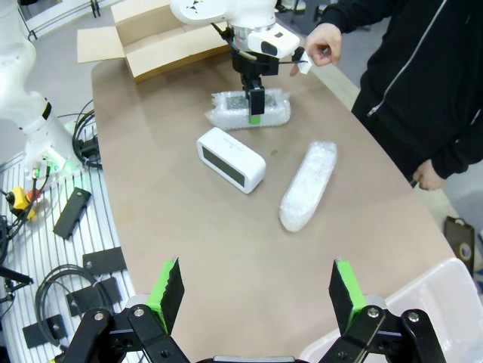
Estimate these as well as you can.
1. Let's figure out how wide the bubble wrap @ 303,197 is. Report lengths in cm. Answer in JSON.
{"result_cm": 5.3}
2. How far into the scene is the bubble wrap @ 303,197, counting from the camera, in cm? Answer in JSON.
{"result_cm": 43.1}
